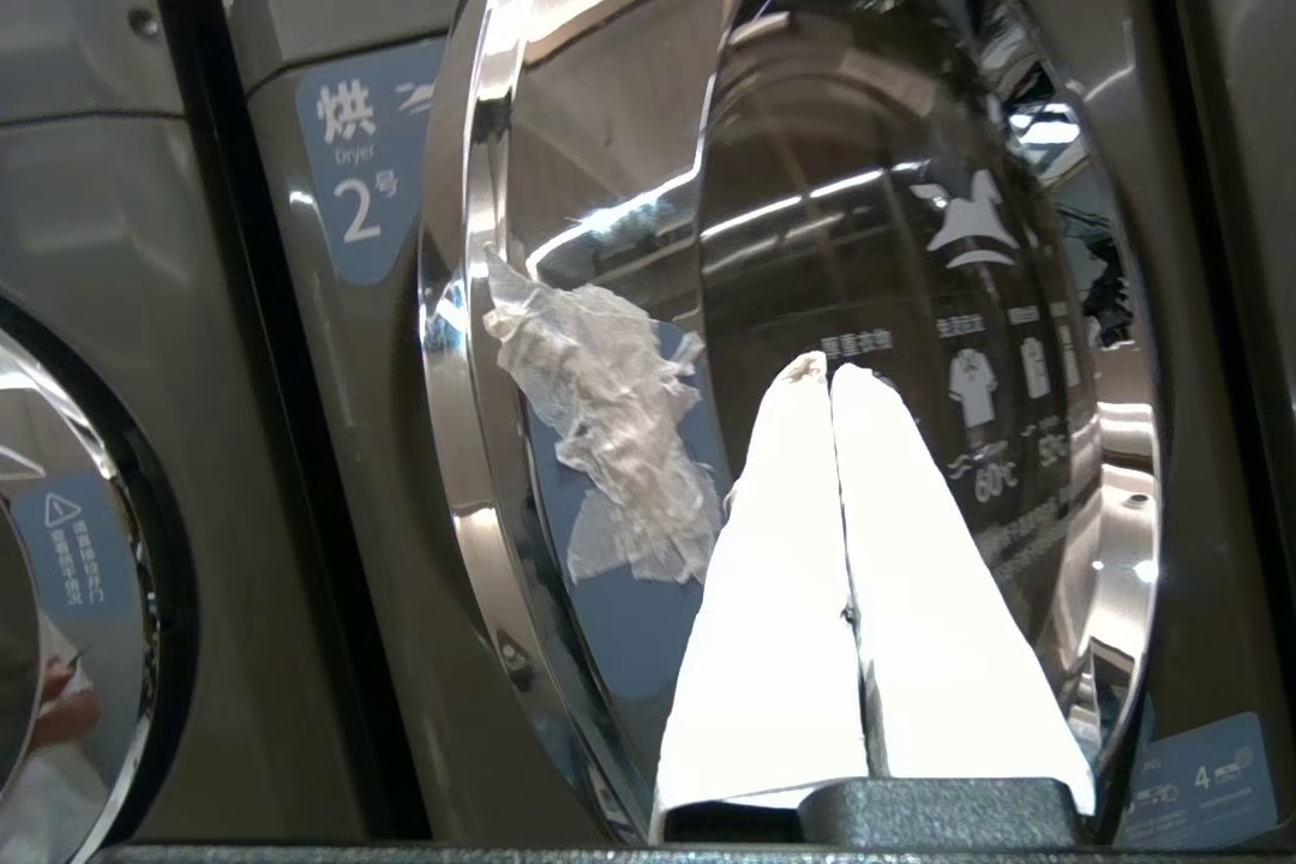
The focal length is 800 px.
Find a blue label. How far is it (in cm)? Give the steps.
Pixel: (364, 97)
Edge pixels: (339, 274), (372, 54)
Apparent size = sqrt((372 - 339)^2 + (274 - 54)^2) = 222 px
Real size: about 15.4 cm
Distance from the camera = focal length * real size / apparent size = 800 * 15.4 / 222 = 55.5 cm
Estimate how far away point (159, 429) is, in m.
0.557
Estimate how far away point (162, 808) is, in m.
0.550
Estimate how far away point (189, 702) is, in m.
0.551
